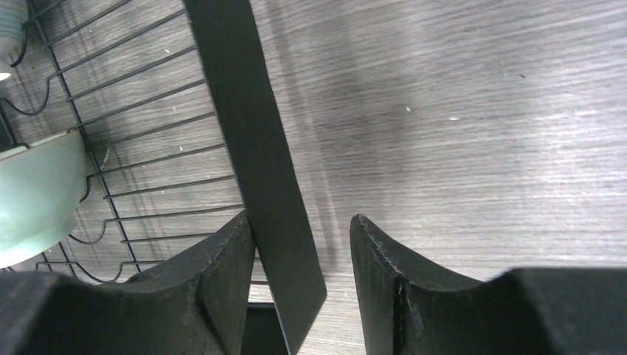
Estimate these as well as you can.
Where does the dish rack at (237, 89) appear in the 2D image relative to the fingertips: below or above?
above
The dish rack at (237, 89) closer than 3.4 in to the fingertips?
yep
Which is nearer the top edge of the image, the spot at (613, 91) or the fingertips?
the spot at (613, 91)
